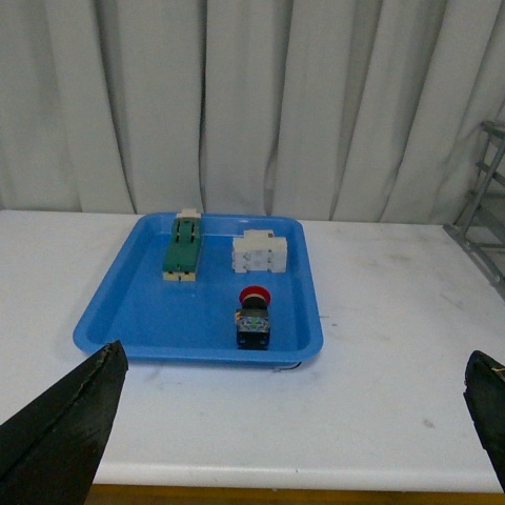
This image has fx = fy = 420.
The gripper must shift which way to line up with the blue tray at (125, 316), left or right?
Left
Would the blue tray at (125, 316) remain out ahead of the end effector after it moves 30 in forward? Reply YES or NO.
NO
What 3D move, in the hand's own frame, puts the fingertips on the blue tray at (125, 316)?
Left: 6.3 in; down: 9.6 in; forward: 12.9 in
